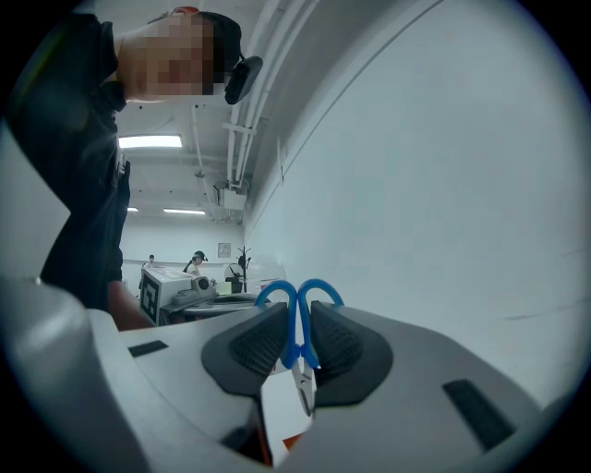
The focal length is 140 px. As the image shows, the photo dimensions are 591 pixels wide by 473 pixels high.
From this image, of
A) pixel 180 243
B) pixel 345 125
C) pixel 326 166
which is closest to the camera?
pixel 345 125

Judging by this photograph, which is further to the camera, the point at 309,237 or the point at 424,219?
the point at 309,237

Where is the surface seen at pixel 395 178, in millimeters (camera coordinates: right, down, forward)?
(313, -172, 370)

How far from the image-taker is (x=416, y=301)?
29.4 cm

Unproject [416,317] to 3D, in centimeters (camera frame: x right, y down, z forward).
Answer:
(33.7, 23.8, 28.6)

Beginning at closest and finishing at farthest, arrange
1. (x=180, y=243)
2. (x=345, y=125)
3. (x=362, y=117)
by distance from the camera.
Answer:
(x=362, y=117) < (x=345, y=125) < (x=180, y=243)

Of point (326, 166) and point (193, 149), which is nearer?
point (326, 166)

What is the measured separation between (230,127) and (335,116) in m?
1.15

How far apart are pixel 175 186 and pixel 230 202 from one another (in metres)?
1.65

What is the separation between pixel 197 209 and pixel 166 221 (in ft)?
4.79

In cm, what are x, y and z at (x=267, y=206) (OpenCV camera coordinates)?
(-37.7, -34.8, 177.6)

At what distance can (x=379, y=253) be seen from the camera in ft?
1.40

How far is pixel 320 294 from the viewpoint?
27.75 inches

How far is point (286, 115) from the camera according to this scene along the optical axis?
52.40 inches

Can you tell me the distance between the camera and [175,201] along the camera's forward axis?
10.771 feet

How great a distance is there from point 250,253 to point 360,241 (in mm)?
2855

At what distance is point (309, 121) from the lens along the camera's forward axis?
844mm

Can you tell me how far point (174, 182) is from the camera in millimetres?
2664

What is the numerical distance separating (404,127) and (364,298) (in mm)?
607

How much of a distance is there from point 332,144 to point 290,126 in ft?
3.00

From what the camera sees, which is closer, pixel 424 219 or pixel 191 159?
pixel 424 219

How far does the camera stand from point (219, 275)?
13.741 feet

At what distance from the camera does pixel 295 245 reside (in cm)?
102.1
